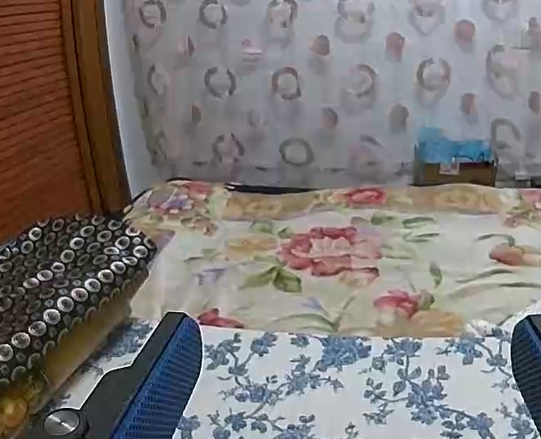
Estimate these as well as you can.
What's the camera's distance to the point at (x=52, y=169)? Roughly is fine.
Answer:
4 feet
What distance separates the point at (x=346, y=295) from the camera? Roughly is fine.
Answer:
3 feet
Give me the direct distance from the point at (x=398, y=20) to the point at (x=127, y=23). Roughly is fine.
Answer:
4 feet
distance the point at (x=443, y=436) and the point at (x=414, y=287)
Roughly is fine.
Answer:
2 feet
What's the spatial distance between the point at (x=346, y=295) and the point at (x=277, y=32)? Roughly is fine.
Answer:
5 feet
